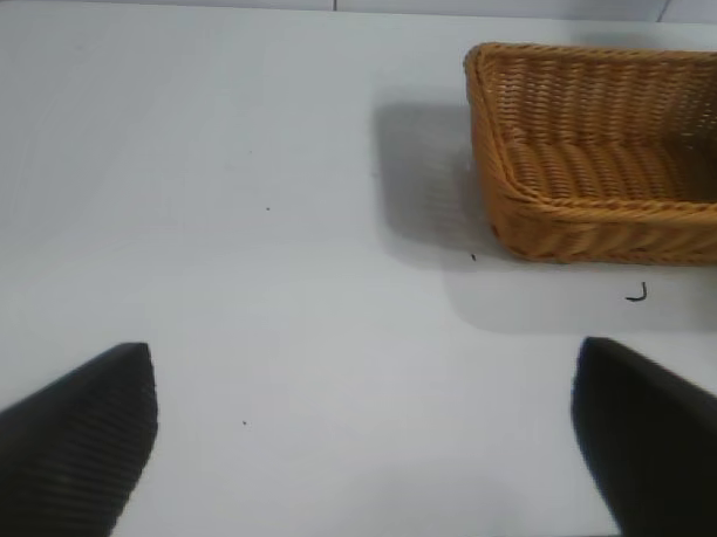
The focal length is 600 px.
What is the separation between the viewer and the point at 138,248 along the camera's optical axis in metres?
0.459

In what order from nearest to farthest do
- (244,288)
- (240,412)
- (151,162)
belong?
(240,412) → (244,288) → (151,162)

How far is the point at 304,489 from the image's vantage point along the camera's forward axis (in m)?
0.356

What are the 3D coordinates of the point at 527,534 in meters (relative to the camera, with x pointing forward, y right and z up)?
(0.350, 0.097, -0.152)

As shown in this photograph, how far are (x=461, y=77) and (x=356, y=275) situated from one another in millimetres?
284

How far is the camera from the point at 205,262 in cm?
45.5

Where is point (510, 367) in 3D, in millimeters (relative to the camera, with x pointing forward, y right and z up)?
(415, 104, -68)

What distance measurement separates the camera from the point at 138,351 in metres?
0.117

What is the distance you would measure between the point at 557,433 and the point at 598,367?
300mm

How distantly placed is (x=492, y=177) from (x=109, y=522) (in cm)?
35.6

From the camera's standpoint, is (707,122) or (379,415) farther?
(707,122)

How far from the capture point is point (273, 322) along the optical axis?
1.398 ft

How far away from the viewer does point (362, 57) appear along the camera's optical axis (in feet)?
2.074

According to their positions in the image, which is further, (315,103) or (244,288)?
(315,103)

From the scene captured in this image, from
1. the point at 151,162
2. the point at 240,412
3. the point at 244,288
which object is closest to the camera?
the point at 240,412

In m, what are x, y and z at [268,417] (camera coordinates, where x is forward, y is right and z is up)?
(0.383, -0.056, -0.093)

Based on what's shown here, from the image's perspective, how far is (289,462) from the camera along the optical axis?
366mm

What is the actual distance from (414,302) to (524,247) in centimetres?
8.9

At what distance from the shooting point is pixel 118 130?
541 mm

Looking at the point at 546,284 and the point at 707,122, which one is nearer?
the point at 546,284

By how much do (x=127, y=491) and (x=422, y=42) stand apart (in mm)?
627

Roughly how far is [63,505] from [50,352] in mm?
346

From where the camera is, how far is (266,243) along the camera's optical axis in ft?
1.542
